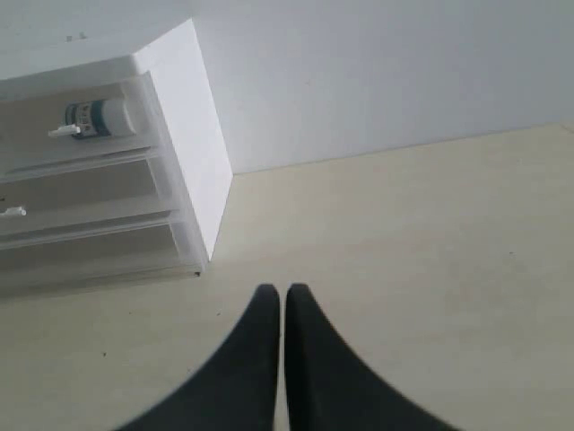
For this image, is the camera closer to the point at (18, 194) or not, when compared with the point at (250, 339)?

No.

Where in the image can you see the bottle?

(96, 118)

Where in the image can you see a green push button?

Not in this picture.

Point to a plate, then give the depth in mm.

No plate in this image.

